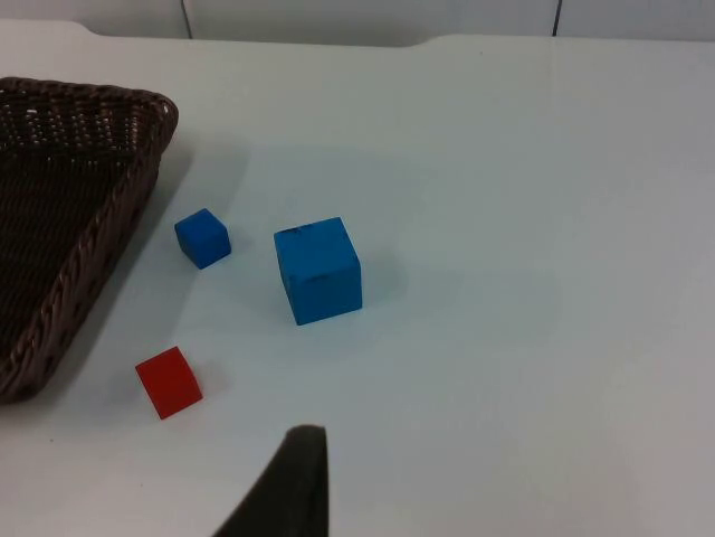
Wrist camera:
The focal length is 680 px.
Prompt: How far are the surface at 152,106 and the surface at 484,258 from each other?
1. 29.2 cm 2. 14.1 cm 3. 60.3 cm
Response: 1. 29.2 cm

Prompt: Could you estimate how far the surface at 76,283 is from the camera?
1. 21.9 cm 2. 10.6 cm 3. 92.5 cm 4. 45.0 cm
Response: 4. 45.0 cm

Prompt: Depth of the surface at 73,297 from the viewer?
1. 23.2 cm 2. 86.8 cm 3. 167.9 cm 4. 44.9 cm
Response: 4. 44.9 cm

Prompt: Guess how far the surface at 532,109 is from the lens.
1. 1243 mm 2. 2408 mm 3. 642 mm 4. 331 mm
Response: 3. 642 mm

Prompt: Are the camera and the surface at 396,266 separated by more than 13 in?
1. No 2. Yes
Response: 2. Yes

